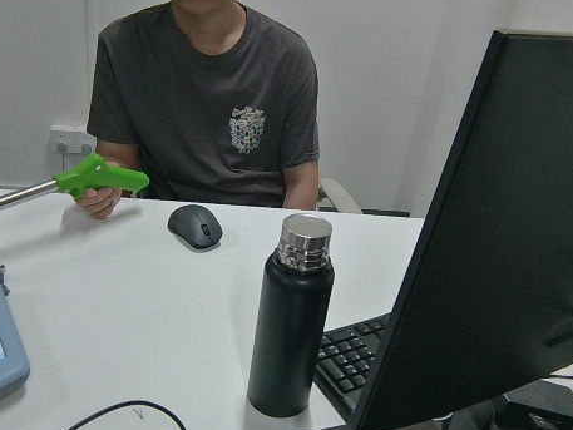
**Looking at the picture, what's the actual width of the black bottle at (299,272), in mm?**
It measures about 67 millimetres.

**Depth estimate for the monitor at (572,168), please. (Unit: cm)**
Approximately 37.4 centimetres.

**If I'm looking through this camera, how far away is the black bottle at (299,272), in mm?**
Depth: 553 millimetres.

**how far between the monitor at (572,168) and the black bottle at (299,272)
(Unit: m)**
About 0.264 metres.

